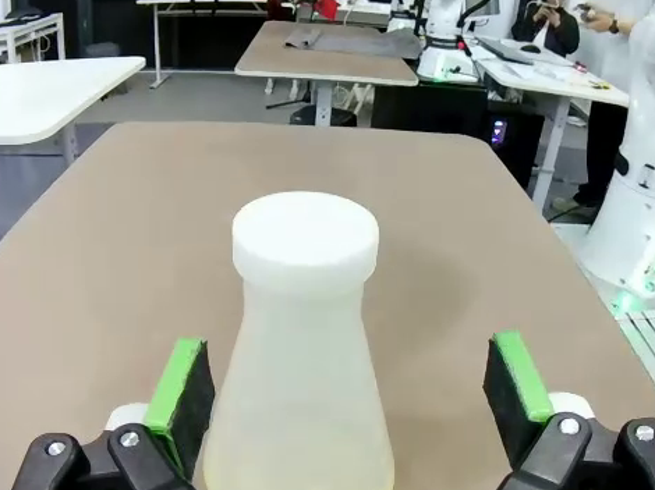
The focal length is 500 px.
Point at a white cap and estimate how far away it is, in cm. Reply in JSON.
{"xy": [298, 241], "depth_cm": 16.4}
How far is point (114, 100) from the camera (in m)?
3.751
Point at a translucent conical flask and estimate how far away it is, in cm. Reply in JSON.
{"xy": [298, 439], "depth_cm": 18.5}
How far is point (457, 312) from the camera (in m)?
0.405
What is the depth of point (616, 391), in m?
0.326
